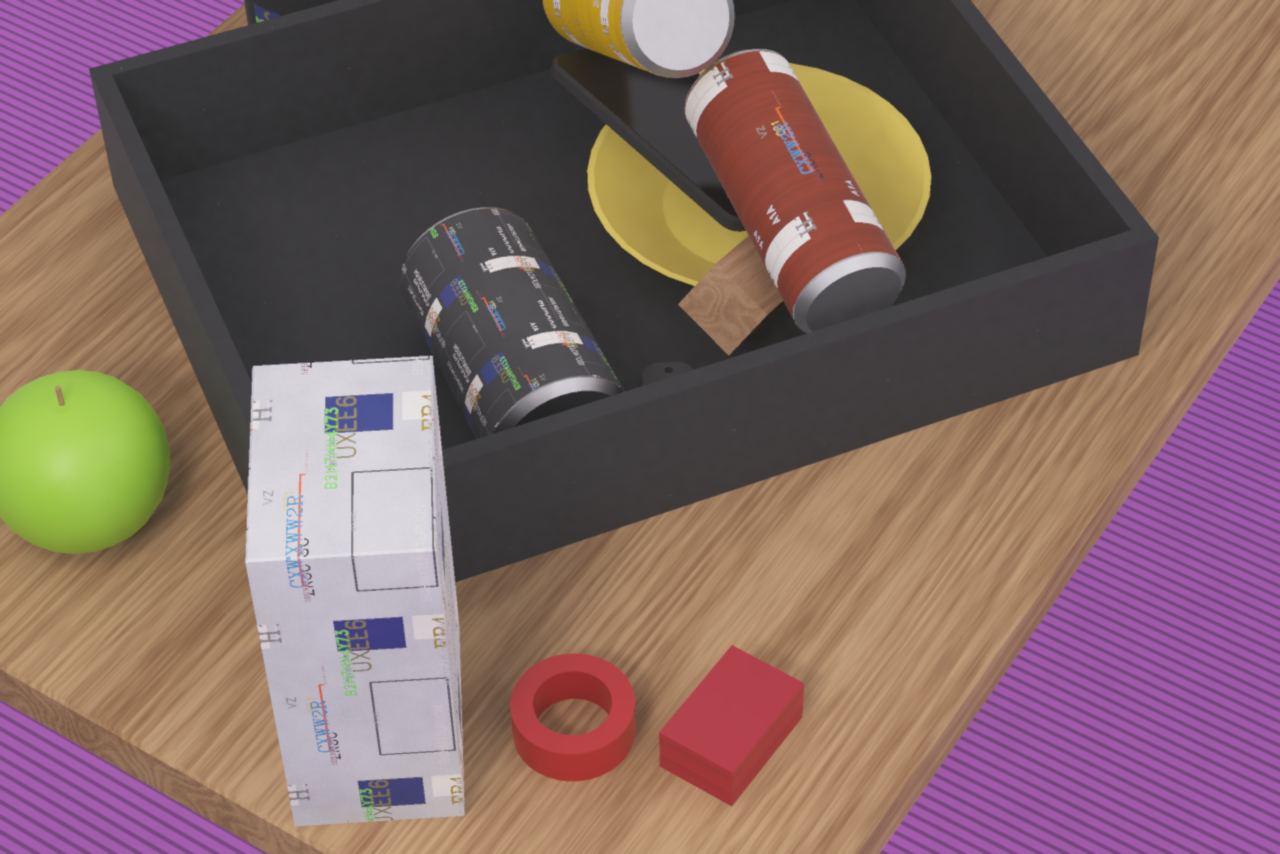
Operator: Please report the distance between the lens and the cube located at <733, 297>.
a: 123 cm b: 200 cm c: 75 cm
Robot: a: 123 cm
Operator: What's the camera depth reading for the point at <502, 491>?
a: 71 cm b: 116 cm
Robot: b: 116 cm
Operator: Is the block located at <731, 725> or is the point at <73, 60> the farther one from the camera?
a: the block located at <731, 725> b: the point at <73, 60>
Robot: b: the point at <73, 60>
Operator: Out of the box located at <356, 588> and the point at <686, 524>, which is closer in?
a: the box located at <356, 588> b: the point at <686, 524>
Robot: a: the box located at <356, 588>
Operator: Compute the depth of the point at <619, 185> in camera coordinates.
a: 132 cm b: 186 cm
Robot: a: 132 cm
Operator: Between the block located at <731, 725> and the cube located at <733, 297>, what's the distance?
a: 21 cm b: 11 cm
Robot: a: 21 cm
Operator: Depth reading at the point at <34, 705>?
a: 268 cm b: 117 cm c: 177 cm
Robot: b: 117 cm
